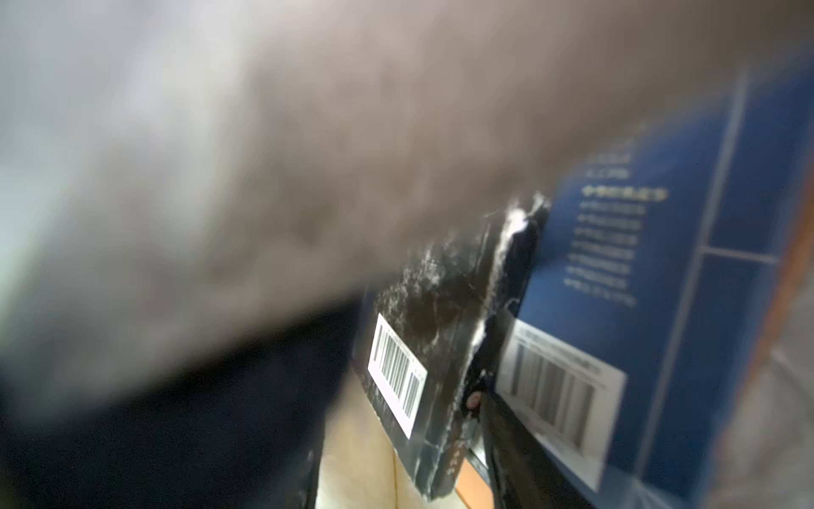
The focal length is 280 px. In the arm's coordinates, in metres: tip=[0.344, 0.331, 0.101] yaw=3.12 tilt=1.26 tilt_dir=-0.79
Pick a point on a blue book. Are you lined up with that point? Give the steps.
Blue book: pixel (661, 273)
Spot straight below the gripper: (426, 409)
Offset right in the image ~ 0.061 m
Offset up in the image ~ 0.036 m
Image right, in the arm's axes = (cos(yaw), sin(yaw)) = (cos(3.12), sin(3.12)) = (-1.000, 0.022)
Image up, in the arm's axes = (-sin(yaw), cos(yaw)) = (-0.022, -1.000)
Move = offset right * image right + offset up * image up = 0.061 * (-1.000, 0.022) + 0.036 * (-0.022, -1.000) = (-0.062, -0.035) m
Goal = tip + move = (0.344, 0.331) + (-0.062, -0.035) = (0.282, 0.296) m
Length of the move = sqrt((-0.062)**2 + (-0.035)**2) = 0.071 m
Lined up (within 0.02 m)? 0.071 >= 0.02, so no
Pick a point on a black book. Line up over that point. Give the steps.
Black book: pixel (439, 343)
Spot straight below the gripper: (426, 409)
Offset right in the image ~ 0.007 m
Offset up in the image ~ 0.021 m
Image right, in the arm's axes = (cos(yaw), sin(yaw)) = (cos(3.12), sin(3.12)) = (-1.000, 0.022)
Image up, in the arm's axes = (-sin(yaw), cos(yaw)) = (-0.022, -1.000)
Move = offset right * image right + offset up * image up = 0.007 * (-1.000, 0.022) + 0.021 * (-0.022, -1.000) = (-0.007, -0.021) m
Goal = tip + move = (0.344, 0.331) + (-0.007, -0.021) = (0.337, 0.310) m
Length of the move = sqrt((-0.007)**2 + (-0.021)**2) = 0.022 m
Lined up before moving (within 0.02 m)? 0.022 >= 0.02, so no
